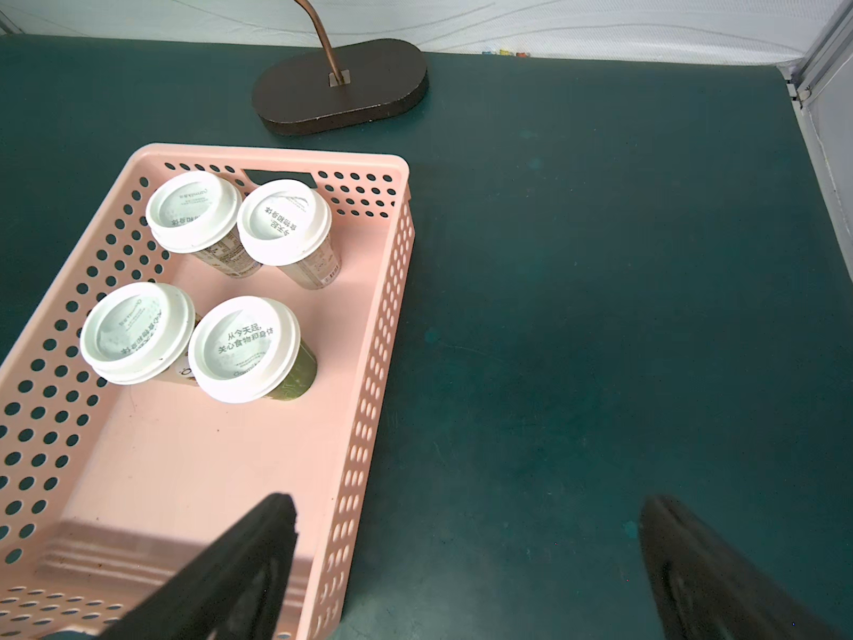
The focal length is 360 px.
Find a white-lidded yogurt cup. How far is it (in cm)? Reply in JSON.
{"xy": [284, 218], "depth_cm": 30.1}
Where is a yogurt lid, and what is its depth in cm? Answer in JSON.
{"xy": [135, 334], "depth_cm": 26.6}
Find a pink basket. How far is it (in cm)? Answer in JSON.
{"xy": [96, 478], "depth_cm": 29.3}
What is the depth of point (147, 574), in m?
0.26
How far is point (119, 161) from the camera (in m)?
0.45
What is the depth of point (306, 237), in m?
0.29
